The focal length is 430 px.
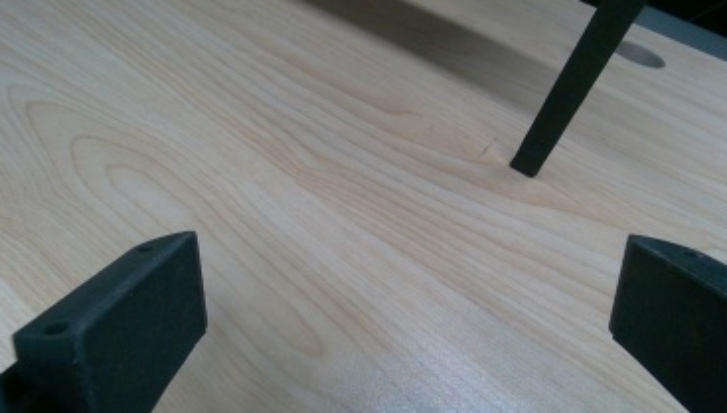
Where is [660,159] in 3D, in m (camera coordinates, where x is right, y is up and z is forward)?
(0.124, 0.020, 0.177)

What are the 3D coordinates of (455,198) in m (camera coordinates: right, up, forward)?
(0.028, 0.002, 0.132)

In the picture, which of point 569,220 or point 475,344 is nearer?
point 475,344

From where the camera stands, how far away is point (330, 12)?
21.5 cm

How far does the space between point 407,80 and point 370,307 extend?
11.3 cm

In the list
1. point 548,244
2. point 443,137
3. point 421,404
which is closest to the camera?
point 421,404

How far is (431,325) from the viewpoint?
98 millimetres

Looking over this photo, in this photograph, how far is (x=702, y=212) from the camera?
15.5 cm

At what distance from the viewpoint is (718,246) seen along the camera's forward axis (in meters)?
0.142

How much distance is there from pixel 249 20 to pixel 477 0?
16.0cm

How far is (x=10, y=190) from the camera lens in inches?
3.98

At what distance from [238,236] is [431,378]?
56mm

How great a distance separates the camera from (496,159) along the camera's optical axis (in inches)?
5.97

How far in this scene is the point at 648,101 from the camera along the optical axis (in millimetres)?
217

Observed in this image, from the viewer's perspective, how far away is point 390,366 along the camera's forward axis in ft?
0.292

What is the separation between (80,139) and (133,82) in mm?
32

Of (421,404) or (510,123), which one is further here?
(510,123)

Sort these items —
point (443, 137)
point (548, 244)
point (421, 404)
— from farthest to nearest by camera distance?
point (443, 137)
point (548, 244)
point (421, 404)

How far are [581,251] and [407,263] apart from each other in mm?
56

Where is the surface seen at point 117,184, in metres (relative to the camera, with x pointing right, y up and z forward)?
(-0.062, 0.005, 0.109)

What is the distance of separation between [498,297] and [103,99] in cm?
12.8

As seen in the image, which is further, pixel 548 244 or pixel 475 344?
pixel 548 244

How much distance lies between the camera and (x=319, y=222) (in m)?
0.114
